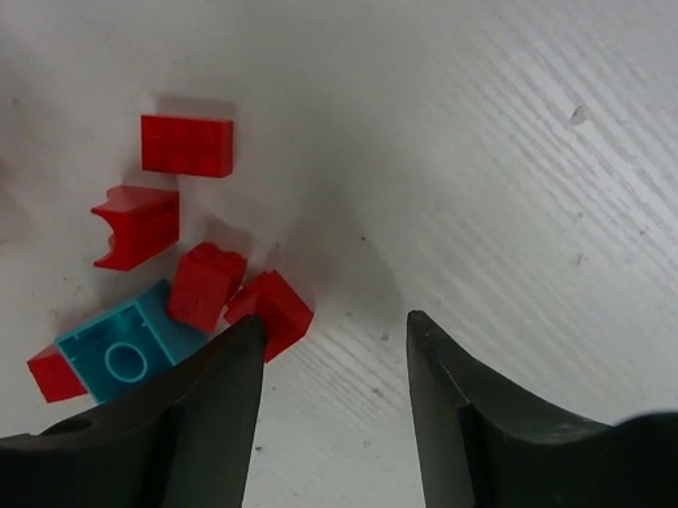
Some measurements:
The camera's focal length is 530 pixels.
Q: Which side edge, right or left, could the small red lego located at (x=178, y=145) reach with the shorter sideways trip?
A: Left
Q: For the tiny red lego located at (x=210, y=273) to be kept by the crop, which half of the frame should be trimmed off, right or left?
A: Right
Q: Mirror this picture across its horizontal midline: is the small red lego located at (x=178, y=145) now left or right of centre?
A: Left
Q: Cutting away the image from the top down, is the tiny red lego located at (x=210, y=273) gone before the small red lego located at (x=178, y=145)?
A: No
